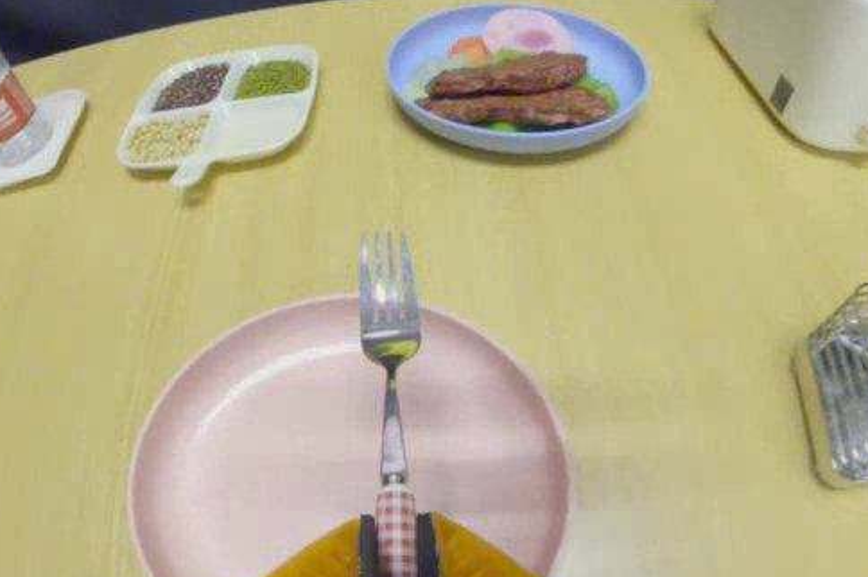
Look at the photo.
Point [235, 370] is 1.6 centimeters above the table.
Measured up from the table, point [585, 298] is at 0.0 centimeters.
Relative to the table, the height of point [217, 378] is 1.8 centimeters.
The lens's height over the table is 28.3 centimeters.
